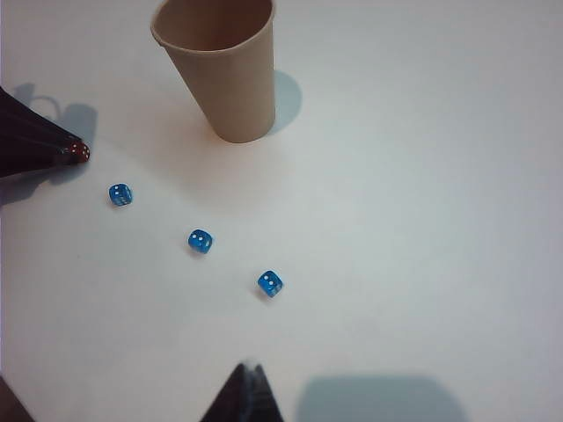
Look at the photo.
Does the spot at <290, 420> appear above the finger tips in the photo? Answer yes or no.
No.

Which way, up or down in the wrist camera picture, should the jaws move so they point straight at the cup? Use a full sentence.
To line up on the cup, the camera view shows the gripper should go up.

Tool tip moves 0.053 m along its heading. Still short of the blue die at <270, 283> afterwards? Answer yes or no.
Yes

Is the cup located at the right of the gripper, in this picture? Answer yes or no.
No

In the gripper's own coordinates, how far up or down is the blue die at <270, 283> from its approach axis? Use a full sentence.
The TCP, moving up or down in the gripper's own frame to center on the blue die at <270, 283>, needs to go 0.082 m down.

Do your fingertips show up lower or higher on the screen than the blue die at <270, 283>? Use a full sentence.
In the camera image, the fingertips appear lower than the blue die at <270, 283>.

